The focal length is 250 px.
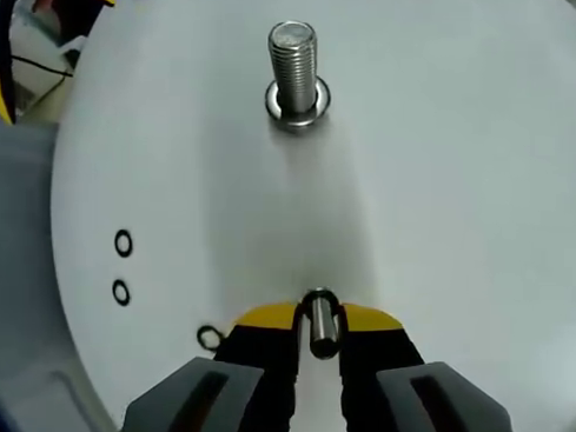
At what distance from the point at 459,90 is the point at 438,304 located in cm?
15.0

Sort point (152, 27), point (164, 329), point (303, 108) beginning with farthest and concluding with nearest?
point (152, 27) > point (164, 329) > point (303, 108)

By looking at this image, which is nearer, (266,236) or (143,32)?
(266,236)

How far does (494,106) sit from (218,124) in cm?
20.4

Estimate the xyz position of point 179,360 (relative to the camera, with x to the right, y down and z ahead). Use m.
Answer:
(-0.074, 0.098, 0.137)

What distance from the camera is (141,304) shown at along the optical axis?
14.2 cm

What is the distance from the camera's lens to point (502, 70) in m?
0.130

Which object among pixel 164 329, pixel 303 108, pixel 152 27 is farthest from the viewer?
pixel 152 27

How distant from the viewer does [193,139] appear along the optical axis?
0.483ft

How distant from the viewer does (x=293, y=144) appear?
0.141 meters

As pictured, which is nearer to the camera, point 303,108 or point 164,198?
point 303,108

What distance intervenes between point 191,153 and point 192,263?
6.7cm

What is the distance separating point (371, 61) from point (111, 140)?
0.204 m

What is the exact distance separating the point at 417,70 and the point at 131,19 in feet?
0.979

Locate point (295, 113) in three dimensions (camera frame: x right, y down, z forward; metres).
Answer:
(0.003, -0.054, 0.124)

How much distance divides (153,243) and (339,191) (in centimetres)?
12.0

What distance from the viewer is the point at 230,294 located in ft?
0.450

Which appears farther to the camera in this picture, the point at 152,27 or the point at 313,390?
the point at 152,27

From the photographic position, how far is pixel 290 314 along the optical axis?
0.311 feet

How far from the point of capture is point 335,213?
0.135 metres

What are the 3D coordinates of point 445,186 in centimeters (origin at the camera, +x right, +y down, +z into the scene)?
(9.5, -1.7, 13.0)

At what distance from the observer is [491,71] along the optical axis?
0.430 ft

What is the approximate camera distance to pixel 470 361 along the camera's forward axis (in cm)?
11.7
